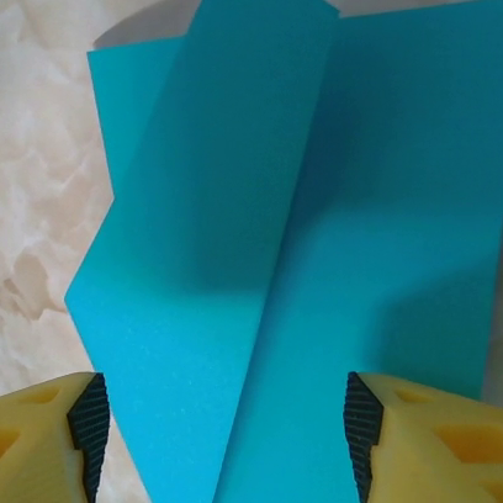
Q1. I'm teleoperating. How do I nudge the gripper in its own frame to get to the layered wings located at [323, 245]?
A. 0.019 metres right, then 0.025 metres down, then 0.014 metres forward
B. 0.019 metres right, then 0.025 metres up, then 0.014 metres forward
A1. B.

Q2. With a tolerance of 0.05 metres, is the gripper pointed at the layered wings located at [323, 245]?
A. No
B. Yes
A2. B.

